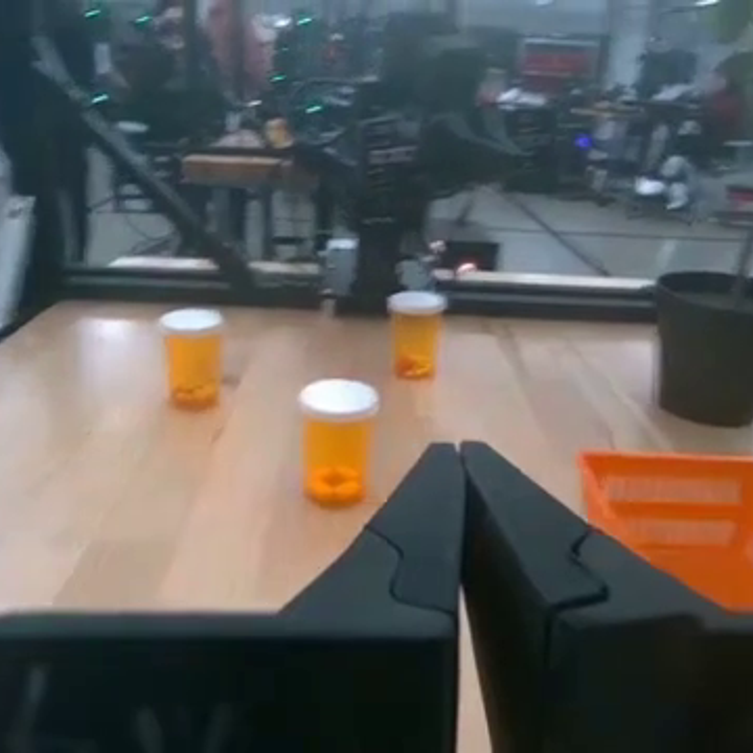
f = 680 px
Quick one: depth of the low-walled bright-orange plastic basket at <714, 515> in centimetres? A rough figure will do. 37
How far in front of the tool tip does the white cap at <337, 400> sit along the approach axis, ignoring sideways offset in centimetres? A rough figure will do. 27
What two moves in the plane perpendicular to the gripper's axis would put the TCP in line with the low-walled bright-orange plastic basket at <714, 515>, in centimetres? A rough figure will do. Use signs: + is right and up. +17, -15
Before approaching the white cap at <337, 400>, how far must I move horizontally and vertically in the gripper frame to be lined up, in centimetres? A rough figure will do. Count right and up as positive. -4, -10
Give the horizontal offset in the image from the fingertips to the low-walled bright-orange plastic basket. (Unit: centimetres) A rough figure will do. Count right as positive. +17
